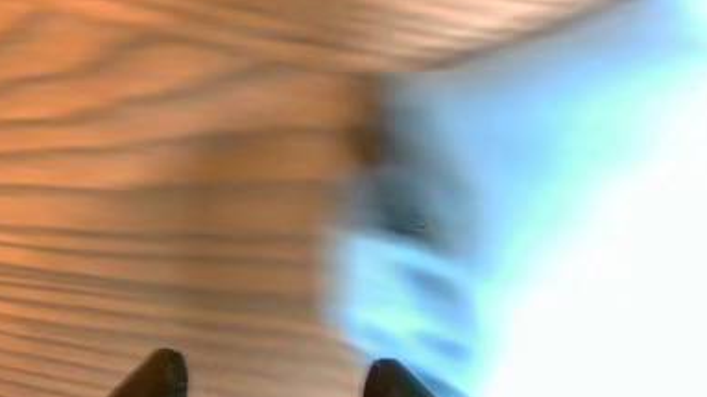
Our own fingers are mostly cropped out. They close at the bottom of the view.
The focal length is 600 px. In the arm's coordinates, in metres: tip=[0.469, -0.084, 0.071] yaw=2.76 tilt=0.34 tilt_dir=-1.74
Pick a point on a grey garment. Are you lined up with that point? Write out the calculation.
Grey garment: pixel (599, 257)
Where the gripper would land: (295, 264)
Error right in the picture ≈ 0.079 m
Error up in the picture ≈ 0.005 m
Picture right, in the arm's axes = (cos(yaw), sin(yaw)) = (cos(2.76), sin(2.76)) = (-0.928, 0.372)
Picture up, in the arm's axes = (-sin(yaw), cos(yaw)) = (-0.372, -0.928)
Move = error right × picture right + error up × picture up = 0.079 × (-0.928, 0.372) + 0.005 × (-0.372, -0.928) = (-0.075, 0.025) m
Goal = tip + move = (0.469, -0.084) + (-0.075, 0.025) = (0.394, -0.059) m
Distance to move = √((-0.075)² + 0.025²) = 0.079 m
Lined up (within 0.02 m)? 0.079 ≥ 0.02, so no
